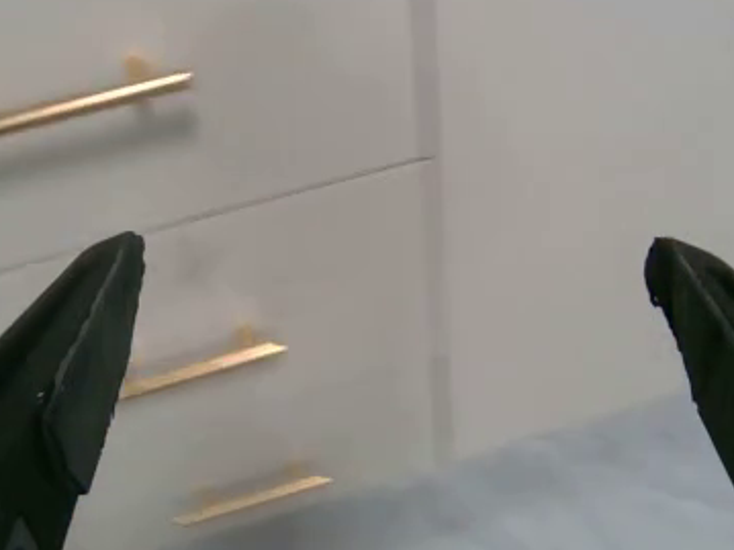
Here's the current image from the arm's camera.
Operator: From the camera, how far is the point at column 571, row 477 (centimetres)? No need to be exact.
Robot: 90cm
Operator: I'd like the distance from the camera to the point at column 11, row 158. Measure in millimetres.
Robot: 371mm
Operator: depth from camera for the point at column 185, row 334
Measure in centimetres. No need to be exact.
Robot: 51cm
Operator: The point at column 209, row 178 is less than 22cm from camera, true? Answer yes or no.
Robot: no
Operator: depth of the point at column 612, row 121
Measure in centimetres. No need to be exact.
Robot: 50cm
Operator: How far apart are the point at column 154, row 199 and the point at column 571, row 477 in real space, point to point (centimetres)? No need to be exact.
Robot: 70cm
